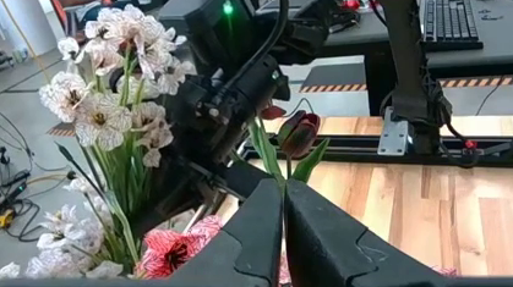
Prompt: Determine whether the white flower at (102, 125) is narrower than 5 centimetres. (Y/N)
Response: Y

